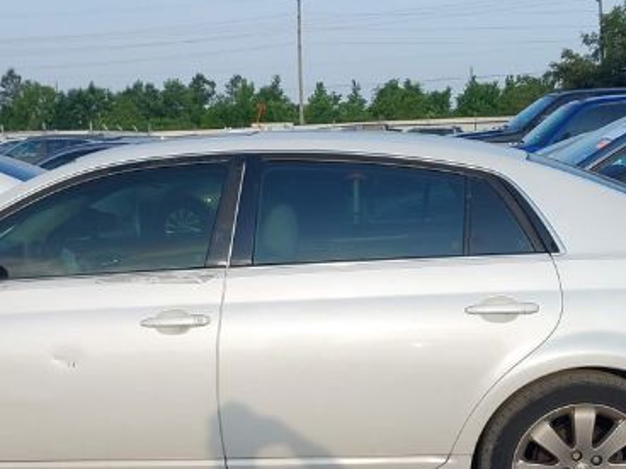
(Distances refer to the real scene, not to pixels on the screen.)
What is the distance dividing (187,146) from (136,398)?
1.10m

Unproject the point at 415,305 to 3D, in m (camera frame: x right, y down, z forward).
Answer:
(0.38, 0.27, 4.53)

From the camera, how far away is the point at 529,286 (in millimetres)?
4582

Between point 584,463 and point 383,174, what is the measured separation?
1.35 m

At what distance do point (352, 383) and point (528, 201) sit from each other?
1003mm

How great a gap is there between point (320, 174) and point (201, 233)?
53cm

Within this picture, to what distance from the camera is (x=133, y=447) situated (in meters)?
4.57

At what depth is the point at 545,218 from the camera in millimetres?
4737

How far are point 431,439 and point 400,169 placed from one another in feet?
3.51

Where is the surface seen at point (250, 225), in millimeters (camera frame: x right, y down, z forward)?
(-245, -35, 4714)

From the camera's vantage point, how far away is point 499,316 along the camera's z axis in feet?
14.8

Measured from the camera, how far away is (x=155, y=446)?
15.0 ft

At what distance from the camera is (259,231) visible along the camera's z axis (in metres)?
4.71

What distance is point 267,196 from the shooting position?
4.78 metres

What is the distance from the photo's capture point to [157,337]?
14.8ft

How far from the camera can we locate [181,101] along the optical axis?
59.5 m

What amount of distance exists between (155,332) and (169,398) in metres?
0.26

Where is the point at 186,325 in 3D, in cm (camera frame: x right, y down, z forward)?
(-48, 34, 451)
